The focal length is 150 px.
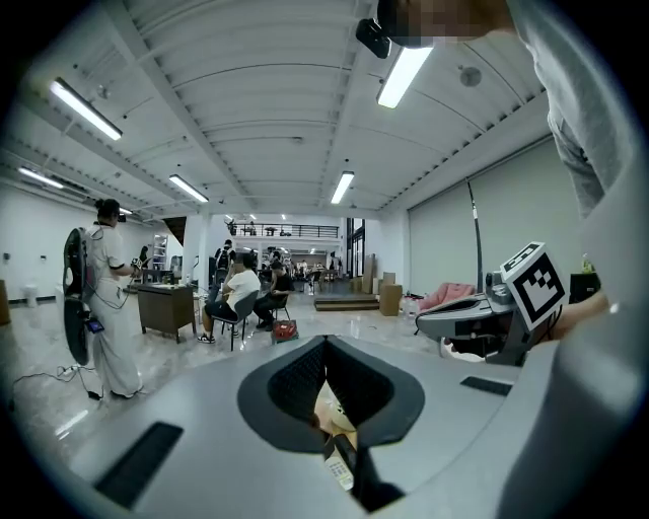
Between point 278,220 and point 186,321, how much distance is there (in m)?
3.719

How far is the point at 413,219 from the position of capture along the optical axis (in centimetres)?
336.3

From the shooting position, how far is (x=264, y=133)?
5.435 ft

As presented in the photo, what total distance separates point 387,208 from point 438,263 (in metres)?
2.078

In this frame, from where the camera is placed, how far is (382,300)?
137.68 inches

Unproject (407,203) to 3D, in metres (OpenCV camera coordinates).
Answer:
(1.982, -1.367, 3.211)

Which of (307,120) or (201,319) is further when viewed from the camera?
(201,319)

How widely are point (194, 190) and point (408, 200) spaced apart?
456.4cm

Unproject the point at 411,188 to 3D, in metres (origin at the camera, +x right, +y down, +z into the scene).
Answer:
(1.949, -1.619, 2.918)

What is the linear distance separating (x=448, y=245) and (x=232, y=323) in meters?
3.664

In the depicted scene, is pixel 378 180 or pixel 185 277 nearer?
pixel 378 180

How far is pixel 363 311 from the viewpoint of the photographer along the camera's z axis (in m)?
3.677

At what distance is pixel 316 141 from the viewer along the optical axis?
1880mm

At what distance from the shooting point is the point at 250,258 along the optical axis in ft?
6.525

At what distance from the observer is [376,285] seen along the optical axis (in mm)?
4479

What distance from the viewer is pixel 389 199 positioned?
3.644m
